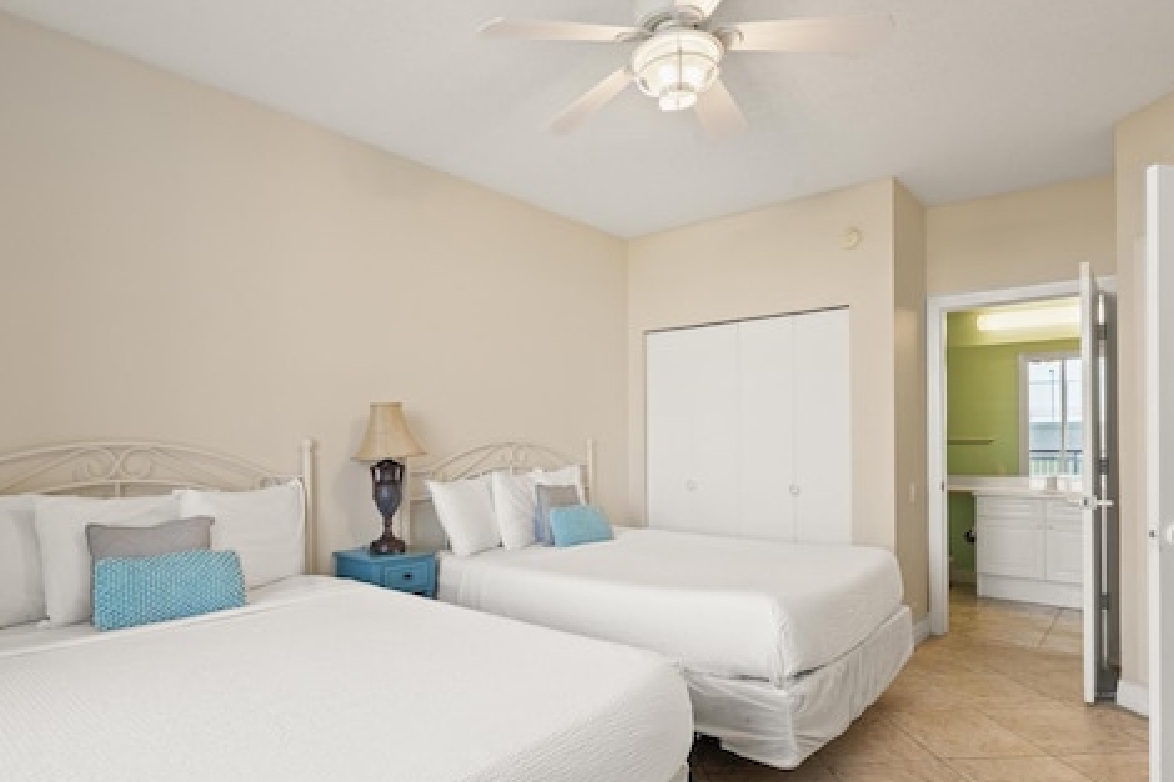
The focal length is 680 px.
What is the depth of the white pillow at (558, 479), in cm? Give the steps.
Opposite edges: (528, 477), (584, 477)
Actual span ~ 35.0 cm
Apparent span = 584 - 528 = 56 px
Distance = focal length * actual span / apparent span = 680 * 35.0 / 56 = 425.0 cm
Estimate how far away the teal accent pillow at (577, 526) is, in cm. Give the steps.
Opposite edges: (549, 532), (611, 523)
Actual span ~ 34.5 cm
Apparent span = sqrt((611 - 549)**2 + (532 - 523)**2) = 63 px
Distance = focal length * actual span / apparent span = 680 * 34.5 / 63 = 372.4 cm
